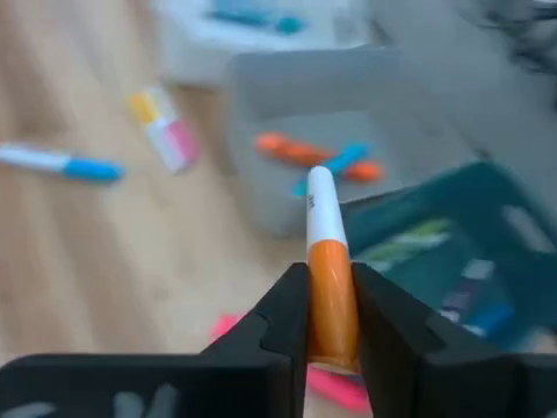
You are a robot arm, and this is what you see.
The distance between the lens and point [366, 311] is 3 in.
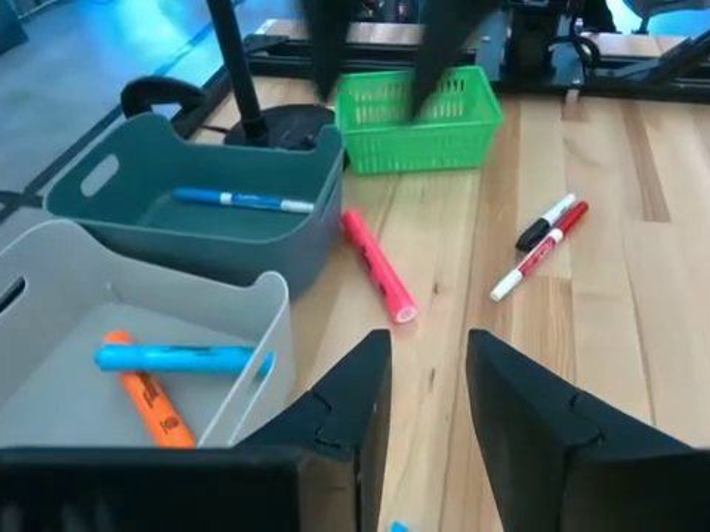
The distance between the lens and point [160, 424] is 12 in.
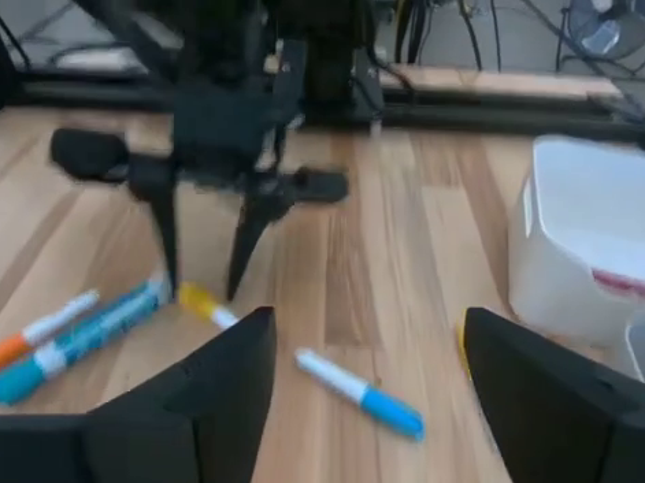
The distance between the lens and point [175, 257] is 12 in.
